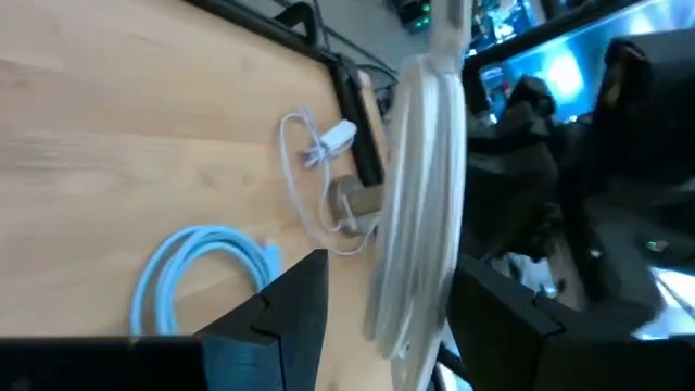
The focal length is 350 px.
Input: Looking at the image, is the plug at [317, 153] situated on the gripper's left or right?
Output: Left
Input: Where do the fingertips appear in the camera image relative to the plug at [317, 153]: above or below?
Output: Below
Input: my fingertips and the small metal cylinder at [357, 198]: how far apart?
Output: 0.424 m
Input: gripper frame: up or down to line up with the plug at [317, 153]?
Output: Down
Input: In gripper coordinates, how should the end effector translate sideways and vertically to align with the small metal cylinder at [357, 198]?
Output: 0.001 m left, then 0.125 m down
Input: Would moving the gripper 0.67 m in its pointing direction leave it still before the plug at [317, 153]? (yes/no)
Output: No
